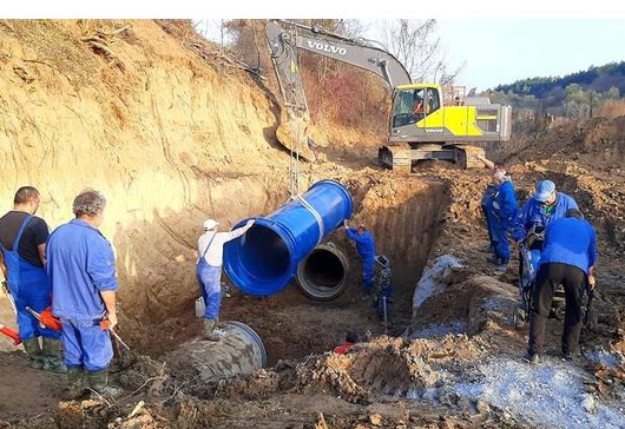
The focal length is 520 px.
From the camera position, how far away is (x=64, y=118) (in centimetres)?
771

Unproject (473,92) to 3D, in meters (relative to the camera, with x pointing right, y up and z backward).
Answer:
(6.45, 4.88, -21.05)

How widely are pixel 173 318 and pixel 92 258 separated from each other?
182 inches

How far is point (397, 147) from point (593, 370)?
1060cm

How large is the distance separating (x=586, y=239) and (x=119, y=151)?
6967 millimetres

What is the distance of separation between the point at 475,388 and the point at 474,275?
130 inches

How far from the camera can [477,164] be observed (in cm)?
1392

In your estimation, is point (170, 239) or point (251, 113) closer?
point (170, 239)

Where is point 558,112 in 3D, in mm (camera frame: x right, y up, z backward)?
(17221, 7133, -36724)

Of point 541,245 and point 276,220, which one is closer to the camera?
point 541,245

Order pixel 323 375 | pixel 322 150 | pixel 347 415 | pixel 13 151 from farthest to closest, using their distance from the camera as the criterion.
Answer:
1. pixel 322 150
2. pixel 13 151
3. pixel 323 375
4. pixel 347 415

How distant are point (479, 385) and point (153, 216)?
6261 mm

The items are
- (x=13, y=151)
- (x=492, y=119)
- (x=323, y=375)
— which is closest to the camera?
(x=323, y=375)

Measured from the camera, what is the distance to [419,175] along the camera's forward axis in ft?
43.3

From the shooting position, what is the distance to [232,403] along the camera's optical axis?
3709mm

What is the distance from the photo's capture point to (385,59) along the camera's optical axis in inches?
555

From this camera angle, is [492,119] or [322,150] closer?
[492,119]

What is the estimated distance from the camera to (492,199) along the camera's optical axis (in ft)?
25.2

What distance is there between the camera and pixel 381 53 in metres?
14.1

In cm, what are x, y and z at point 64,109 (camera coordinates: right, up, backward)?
(-365, 155, -779)

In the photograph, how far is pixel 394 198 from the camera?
36.1 feet

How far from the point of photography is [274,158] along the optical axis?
13494mm

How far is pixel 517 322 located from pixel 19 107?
6.74 meters
